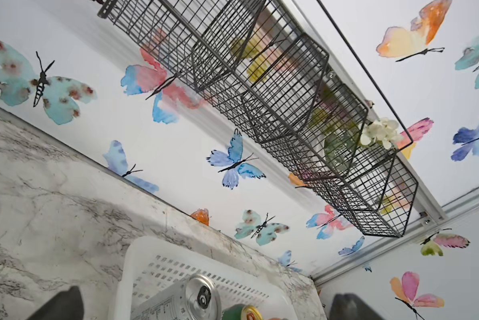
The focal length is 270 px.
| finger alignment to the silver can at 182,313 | Left by 2cm, down by 17cm. |
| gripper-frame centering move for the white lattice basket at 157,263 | Left by 6cm, down by 20cm. |
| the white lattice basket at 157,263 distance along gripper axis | 20cm. |
